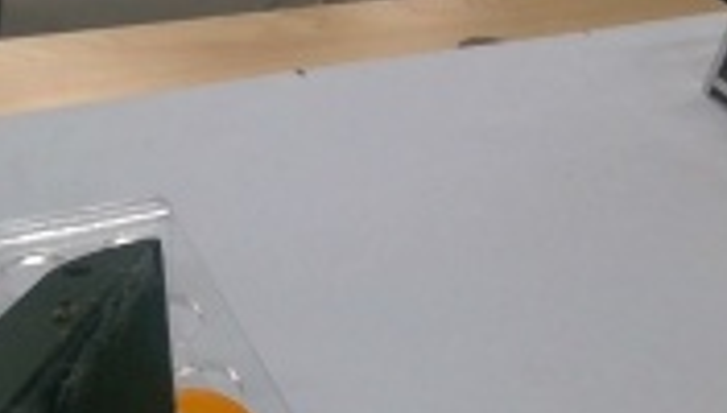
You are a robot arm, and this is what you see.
Input: Checking: how far is the spot at (559,249) from the spot at (258,109), in centimeters?
Output: 16 centimetres.
Input: Checking: how far is the spot at (142,92) from the spot at (671,307), in centimeters?
Output: 25 centimetres.
Input: Checking: how far is the spot at (712,353) from the spot at (501,10), in centimeters?
Output: 34 centimetres.
Input: Please tell me the depth of the spot at (675,390) as seen from the camera. Give it in centimeters.
Output: 32 centimetres.
Input: How far does the camera sit from the spot at (501,10), in centimeters?
Output: 62 centimetres.
